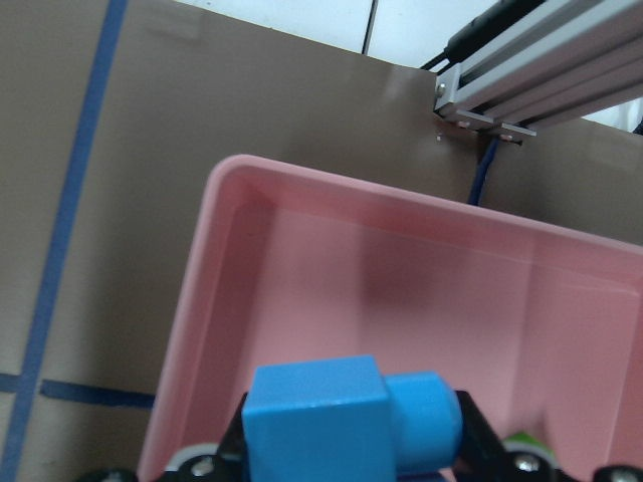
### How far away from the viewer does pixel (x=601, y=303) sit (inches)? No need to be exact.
approx. 13 in

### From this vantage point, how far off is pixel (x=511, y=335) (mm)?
approx. 321 mm

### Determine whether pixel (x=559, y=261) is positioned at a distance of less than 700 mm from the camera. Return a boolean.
true

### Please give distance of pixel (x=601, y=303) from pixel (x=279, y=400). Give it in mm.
approx. 299 mm

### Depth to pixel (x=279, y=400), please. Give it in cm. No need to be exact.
approx. 12 cm

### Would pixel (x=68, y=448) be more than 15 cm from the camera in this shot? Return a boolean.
true

